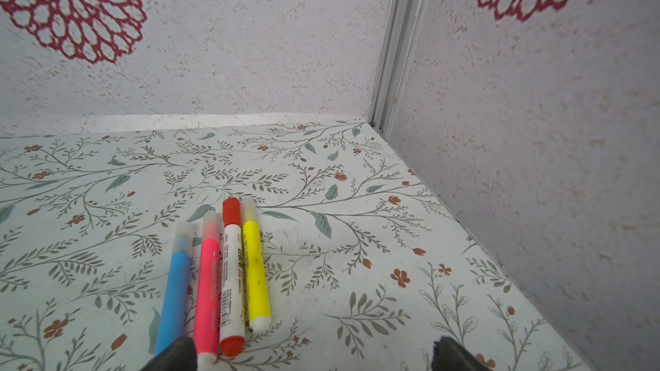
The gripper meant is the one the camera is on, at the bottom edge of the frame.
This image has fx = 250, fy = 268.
Q: Give me the side offset to the white-and-red pen seen at (231,278), measured from the fingertips. Answer in centimeters.
A: left by 6.4
Q: Tell me the along-axis distance from the gripper's tips to the pink pen seen at (208,289). Answer in centimeters. Digits only.
A: 8.1
Q: Want to know: the blue pen seen at (174,294) or the red cap, nearer the gripper tips?
A: blue pen
Q: Please estimate the fingertips' distance from the yellow pen seen at (255,274). Answer in centimeters. Digits only.
A: 11.3
Q: How far away along the pointing direction is the white-and-red pen seen at (231,278) from the gripper fingertips (centimeters)? Digits only.
A: 8.8
Q: Relative to my fingertips, how far to the side is the pink pen seen at (208,289) (centimeters)?
A: left by 8.0
